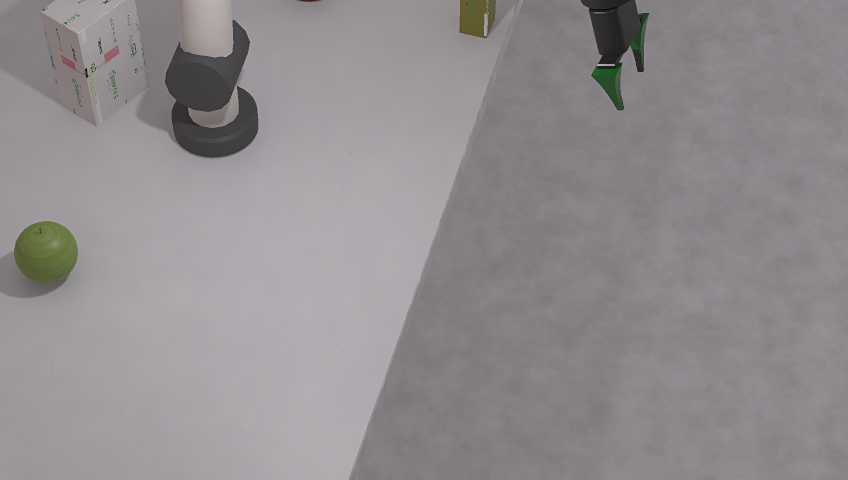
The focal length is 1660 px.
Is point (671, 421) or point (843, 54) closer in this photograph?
point (671, 421)

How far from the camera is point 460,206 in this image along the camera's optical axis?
3.22 meters

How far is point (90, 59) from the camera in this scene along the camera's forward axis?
2.14 m

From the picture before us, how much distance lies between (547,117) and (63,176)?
4.689 feet

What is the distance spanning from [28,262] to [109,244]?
0.399 ft

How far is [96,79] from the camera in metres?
2.17

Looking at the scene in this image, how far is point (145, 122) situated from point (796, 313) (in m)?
1.37

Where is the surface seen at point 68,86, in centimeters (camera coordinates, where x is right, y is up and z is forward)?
(-47.0, 20.3, 219.8)

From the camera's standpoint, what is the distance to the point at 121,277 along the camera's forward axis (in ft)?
6.72

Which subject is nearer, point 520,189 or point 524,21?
point 520,189

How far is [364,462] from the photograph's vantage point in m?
2.83

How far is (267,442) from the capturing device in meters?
1.89

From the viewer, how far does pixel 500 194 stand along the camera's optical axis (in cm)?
324.2

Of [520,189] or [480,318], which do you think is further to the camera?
[520,189]

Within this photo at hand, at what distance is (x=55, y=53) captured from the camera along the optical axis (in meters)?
2.17

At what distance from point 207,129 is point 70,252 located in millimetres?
267

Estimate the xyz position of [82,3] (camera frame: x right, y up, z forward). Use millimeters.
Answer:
(-438, 303, 2130)
